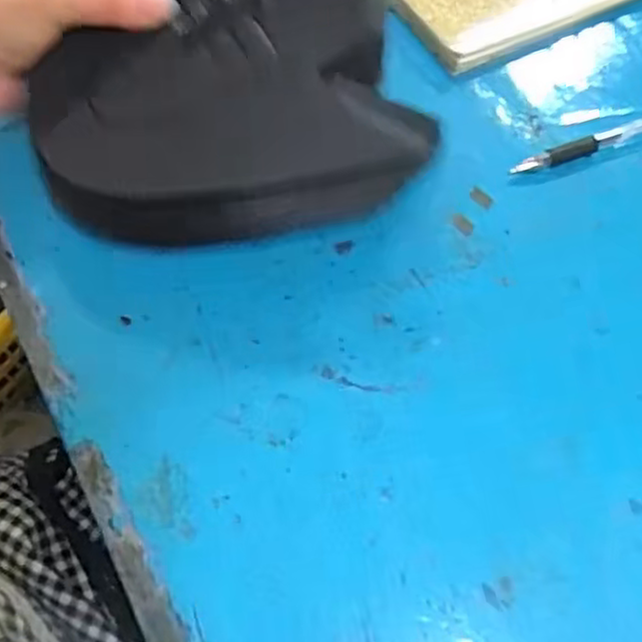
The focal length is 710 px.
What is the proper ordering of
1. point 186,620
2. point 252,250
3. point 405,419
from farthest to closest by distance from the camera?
point 252,250 → point 405,419 → point 186,620

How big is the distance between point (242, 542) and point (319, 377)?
3.18 inches

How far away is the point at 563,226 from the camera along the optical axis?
1.254 ft

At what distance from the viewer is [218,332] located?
0.347 metres

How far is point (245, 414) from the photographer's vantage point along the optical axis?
332 mm

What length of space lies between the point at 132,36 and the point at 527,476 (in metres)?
0.278

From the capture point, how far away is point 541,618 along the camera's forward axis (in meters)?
0.303

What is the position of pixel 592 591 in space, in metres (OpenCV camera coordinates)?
(0.113, 0.111, 0.309)

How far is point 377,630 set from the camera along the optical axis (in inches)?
11.81

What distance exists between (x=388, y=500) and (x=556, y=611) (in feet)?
0.261

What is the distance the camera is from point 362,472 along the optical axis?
1.064 feet

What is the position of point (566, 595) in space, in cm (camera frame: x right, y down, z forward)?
(10.1, 11.2, 30.7)

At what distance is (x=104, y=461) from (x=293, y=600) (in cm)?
10.1

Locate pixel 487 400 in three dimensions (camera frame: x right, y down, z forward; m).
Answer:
(0.078, 0.036, 0.340)

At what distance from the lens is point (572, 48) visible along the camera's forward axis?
1.431ft

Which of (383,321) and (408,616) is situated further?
(383,321)

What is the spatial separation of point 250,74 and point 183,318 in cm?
12.4

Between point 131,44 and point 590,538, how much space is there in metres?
0.310

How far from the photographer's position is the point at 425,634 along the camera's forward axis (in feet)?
0.982

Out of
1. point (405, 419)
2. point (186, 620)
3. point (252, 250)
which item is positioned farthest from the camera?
point (252, 250)

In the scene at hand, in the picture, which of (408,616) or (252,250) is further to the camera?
(252,250)

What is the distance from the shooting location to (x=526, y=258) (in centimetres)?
37.5

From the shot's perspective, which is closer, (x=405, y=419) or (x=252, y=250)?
(x=405, y=419)
